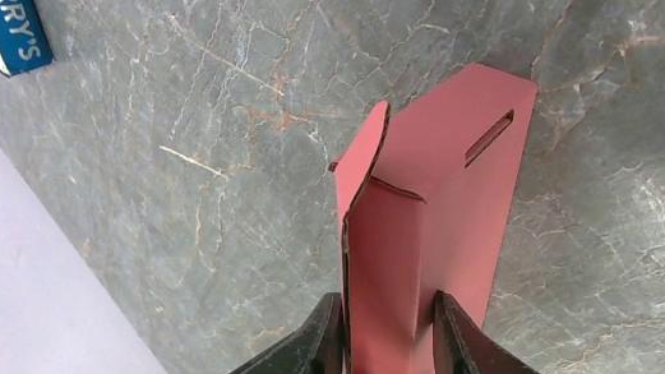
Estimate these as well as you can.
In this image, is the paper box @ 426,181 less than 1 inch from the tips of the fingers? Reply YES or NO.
NO
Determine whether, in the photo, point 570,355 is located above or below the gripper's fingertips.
below
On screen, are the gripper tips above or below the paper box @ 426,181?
below
